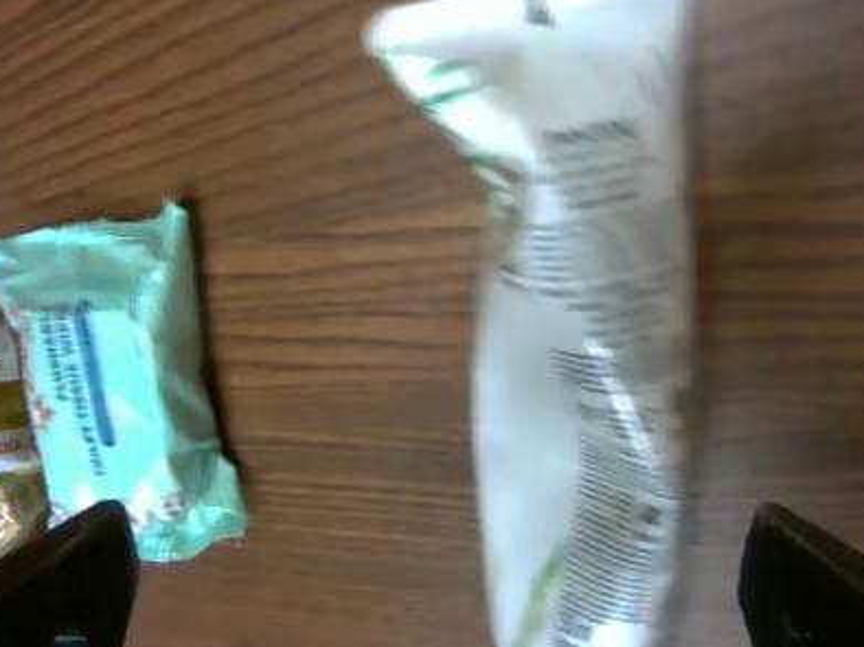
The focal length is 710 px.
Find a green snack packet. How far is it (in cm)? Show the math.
Location: (93, 277)
Edge pixels: (80, 225), (144, 558)
Apparent size = √((144 - 80)² + (558 - 225)²) = 339 px
True size ≈ 11.9 cm
Distance = focal length × true size / apparent size = 710 × 11.9 / 339 = 24.9 cm
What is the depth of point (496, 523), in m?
0.193
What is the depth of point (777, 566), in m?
0.086
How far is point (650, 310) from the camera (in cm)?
15.8
